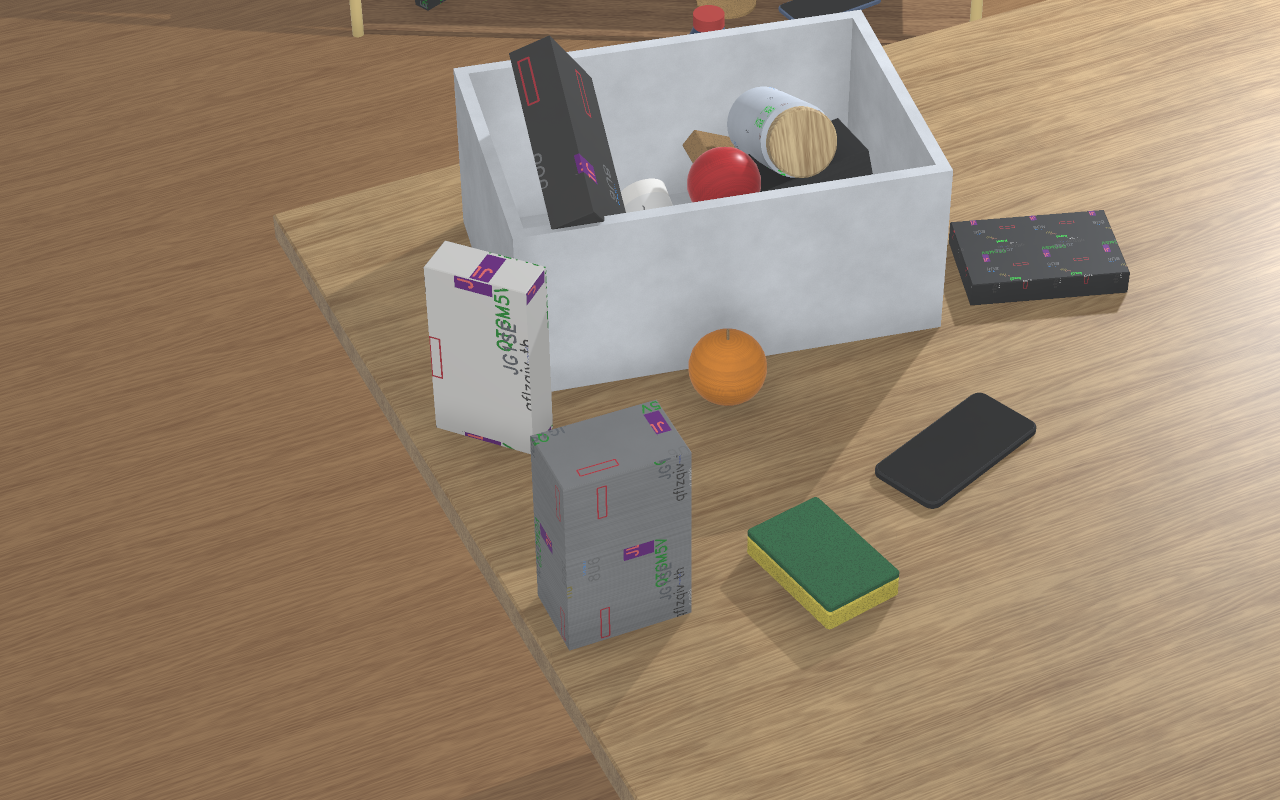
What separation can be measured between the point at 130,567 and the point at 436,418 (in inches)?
34.95

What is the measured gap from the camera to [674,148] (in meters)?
2.503

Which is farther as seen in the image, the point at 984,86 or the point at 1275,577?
the point at 984,86

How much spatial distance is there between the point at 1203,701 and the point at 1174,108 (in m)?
0.796

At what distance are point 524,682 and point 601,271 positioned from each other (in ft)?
2.564

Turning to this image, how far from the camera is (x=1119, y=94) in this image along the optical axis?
2660 mm

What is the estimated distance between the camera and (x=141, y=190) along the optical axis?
3.604 meters

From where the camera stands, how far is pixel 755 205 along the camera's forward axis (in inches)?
88.52

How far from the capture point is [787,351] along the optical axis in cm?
236.1

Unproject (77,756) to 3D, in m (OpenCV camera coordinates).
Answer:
(-0.592, 0.375, 2.836)

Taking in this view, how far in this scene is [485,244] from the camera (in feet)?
7.822

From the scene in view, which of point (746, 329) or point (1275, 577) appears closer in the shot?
point (1275, 577)

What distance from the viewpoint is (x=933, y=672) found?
206.7cm

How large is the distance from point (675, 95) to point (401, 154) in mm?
1249

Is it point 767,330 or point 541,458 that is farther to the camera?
point 767,330

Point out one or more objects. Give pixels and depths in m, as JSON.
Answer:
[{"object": "box", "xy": [1038, 257], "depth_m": 2.422}]

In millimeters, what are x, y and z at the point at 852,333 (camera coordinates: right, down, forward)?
(187, -58, 2366)

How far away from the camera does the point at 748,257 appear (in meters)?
2.283
